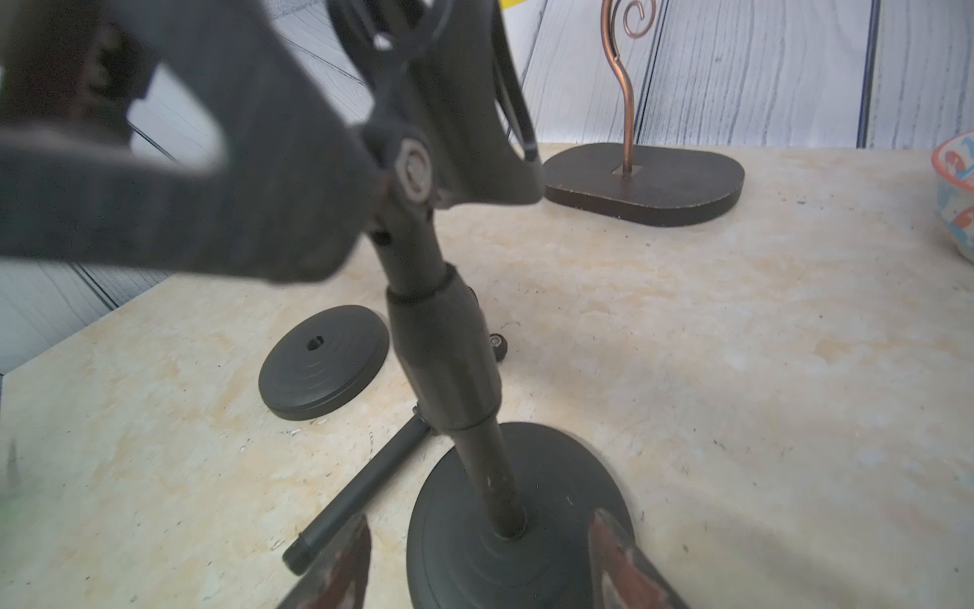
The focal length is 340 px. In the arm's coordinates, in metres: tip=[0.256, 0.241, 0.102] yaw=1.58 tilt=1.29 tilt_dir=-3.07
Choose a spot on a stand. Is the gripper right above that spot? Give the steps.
Stand: pixel (442, 358)
Where the gripper would land: (524, 587)
Offset right in the picture ~ 0.000 m
Offset up in the picture ~ 0.017 m
Picture right, in the arm's axes = (cos(yaw), sin(yaw)) = (cos(1.58), sin(1.58)) = (-0.009, 1.000)
Picture up, in the arm's axes = (-sin(yaw), cos(yaw)) = (-1.000, -0.009)
Move = offset right * picture right + offset up * picture up = 0.000 * (-0.009, 1.000) + 0.017 * (-1.000, -0.009) = (-0.017, 0.000) m
Target = tip + move = (0.256, 0.241) + (-0.017, 0.000) = (0.239, 0.241) m
Length of the move = sqrt((-0.017)**2 + 0.000**2) = 0.017 m
Lined up (within 0.02 m)? 0.017 < 0.02, so yes
